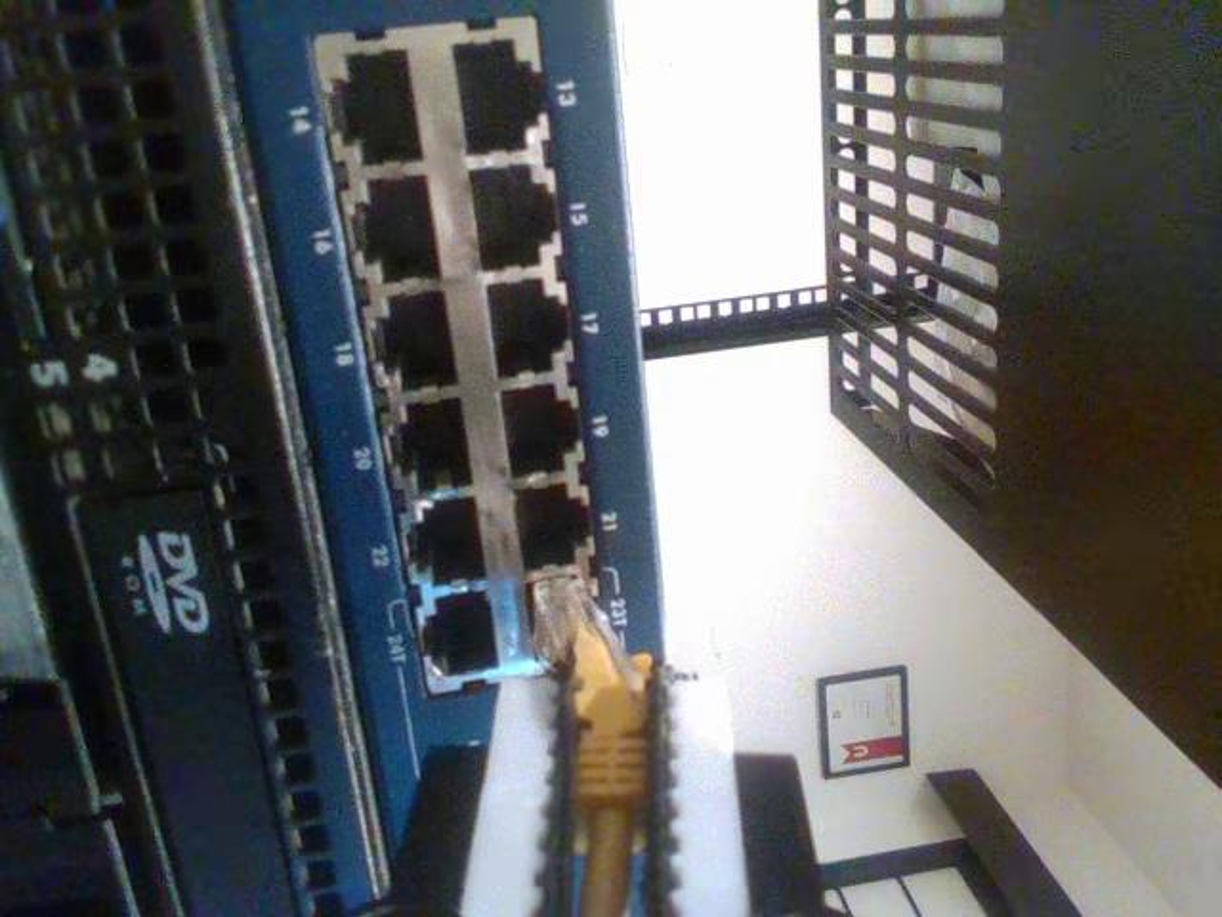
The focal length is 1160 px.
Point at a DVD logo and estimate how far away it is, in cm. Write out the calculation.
Position in the image: (172, 591)
Edge pixels: (160, 532), (184, 629)
Apparent size = sqrt((184 - 160)^2 + (629 - 532)^2) = 100 px
Physical size: about 1.3 cm
Depth = focal length * physical size / apparent size = 1160 * 1.3 / 100 = 15.1 cm
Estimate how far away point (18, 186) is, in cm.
12.3
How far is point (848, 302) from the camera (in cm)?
56.3
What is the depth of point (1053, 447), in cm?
37.1
